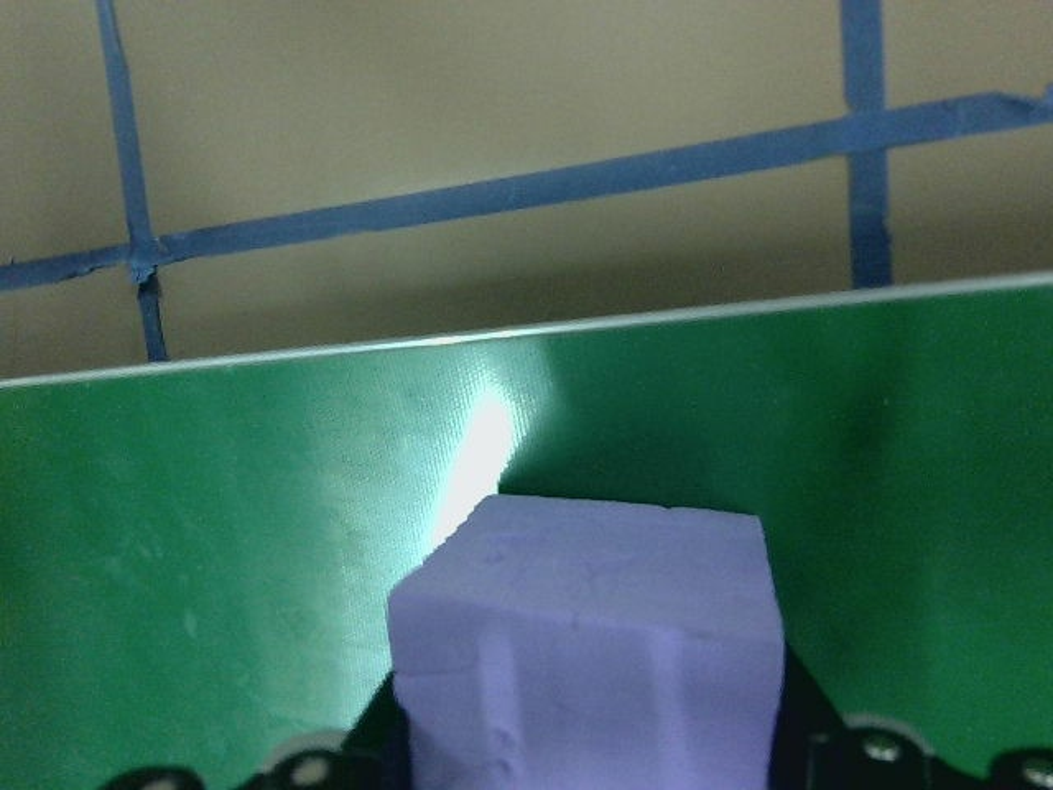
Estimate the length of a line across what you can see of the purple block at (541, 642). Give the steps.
True span ~ 6.2 cm
Endpoints: (390, 642), (782, 642)
Apparent span = 782 - 390 = 392 px
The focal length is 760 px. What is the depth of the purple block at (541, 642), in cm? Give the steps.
Distance from the camera = focal length * true span / apparent span = 760 * 6.2 / 392 = 12.0 cm
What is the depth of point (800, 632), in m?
0.158
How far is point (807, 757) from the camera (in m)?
0.116
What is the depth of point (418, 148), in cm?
24.0
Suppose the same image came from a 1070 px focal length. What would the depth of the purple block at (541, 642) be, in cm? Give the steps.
Distance from the camera = focal length * true span / apparent span = 1070 * 6.2 / 392 = 16.9 cm
